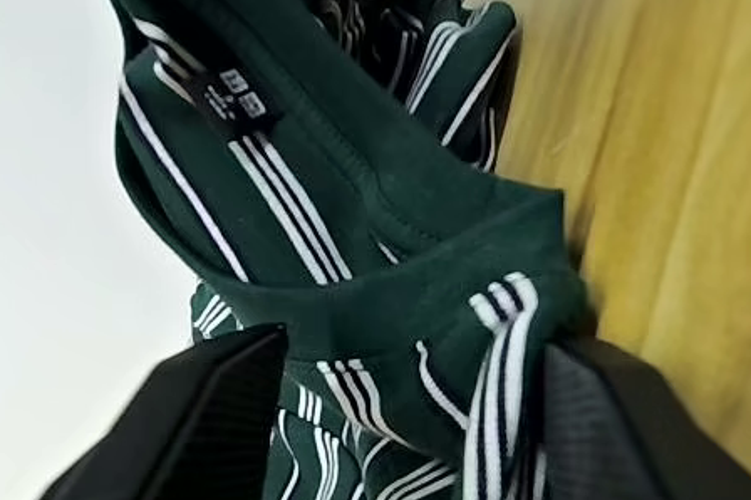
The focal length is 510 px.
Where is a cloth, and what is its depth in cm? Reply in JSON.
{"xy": [416, 276], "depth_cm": 10.3}
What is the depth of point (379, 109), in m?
0.114
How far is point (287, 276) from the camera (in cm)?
11.9
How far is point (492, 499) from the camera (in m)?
0.077
